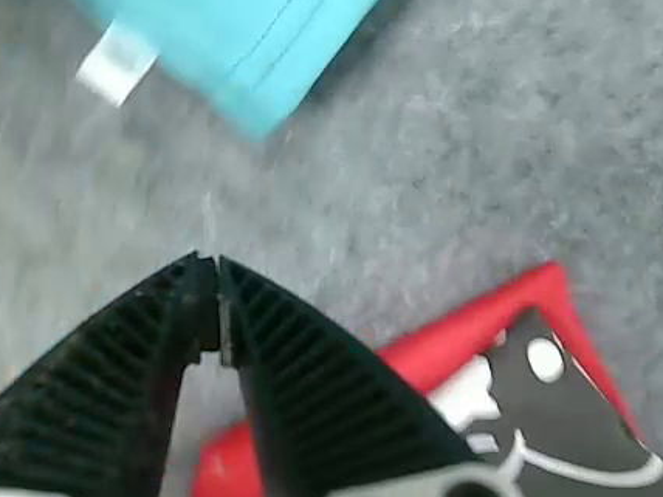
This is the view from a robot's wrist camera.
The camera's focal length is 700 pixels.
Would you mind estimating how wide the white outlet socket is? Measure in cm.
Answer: Not found.
